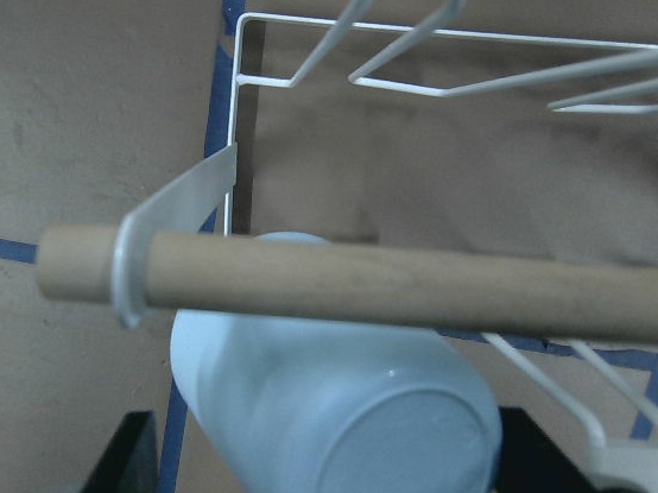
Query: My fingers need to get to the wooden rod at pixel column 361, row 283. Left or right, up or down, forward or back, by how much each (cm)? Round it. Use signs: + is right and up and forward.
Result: (0, 6, -7)
